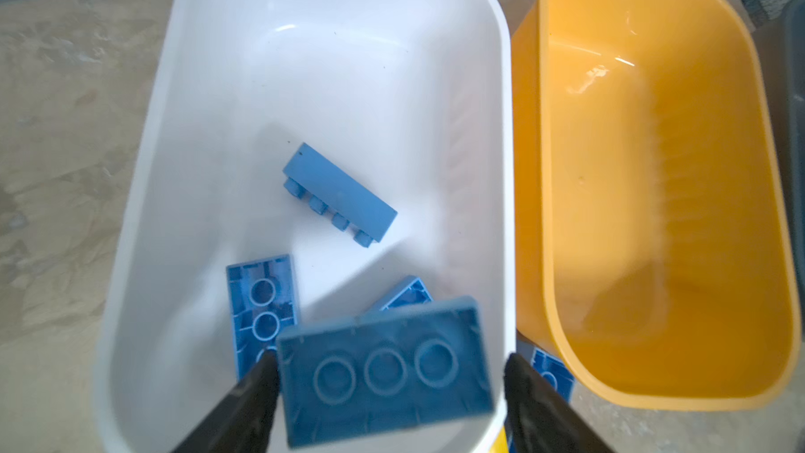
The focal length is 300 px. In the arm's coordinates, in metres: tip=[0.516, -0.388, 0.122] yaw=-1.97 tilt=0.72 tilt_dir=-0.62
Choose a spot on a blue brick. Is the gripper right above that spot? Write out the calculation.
Blue brick: pixel (340, 196)
Going straight down, the gripper lands at: (388, 368)
Offset right in the image: about -0.015 m
Offset up in the image: about 0.065 m
Image right, in the arm's axes = (cos(yaw), sin(yaw)) = (cos(-1.97), sin(-1.97)) = (-0.389, -0.921)
Image up, in the arm's axes = (-sin(yaw), cos(yaw)) = (0.921, -0.389)
Move = offset right * image right + offset up * image up = -0.015 * (-0.389, -0.921) + 0.065 * (0.921, -0.389) = (0.066, -0.011) m
Goal = tip + move = (0.516, -0.388) + (0.066, -0.011) = (0.582, -0.399) m
Length of the move = sqrt(0.066^2 + (-0.011)^2) = 0.067 m
Lined up (within 0.02 m)? 0.067 >= 0.02, so no
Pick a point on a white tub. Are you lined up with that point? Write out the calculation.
White tub: pixel (334, 43)
Going straight down, the gripper lands at: (388, 368)
Offset right in the image: about -0.022 m
Offset up in the image: about 0.172 m
Image right, in the arm's axes = (cos(yaw), sin(yaw)) = (cos(-1.97), sin(-1.97)) = (-0.389, -0.921)
Image up, in the arm's axes = (-sin(yaw), cos(yaw)) = (0.921, -0.389)
Move = offset right * image right + offset up * image up = -0.022 * (-0.389, -0.921) + 0.172 * (0.921, -0.389) = (0.167, -0.047) m
Goal = tip + move = (0.516, -0.388) + (0.167, -0.047) = (0.683, -0.435) m
Length of the move = sqrt(0.167^2 + (-0.047)^2) = 0.173 m
Lined up (within 0.02 m)? 0.173 >= 0.02, so no
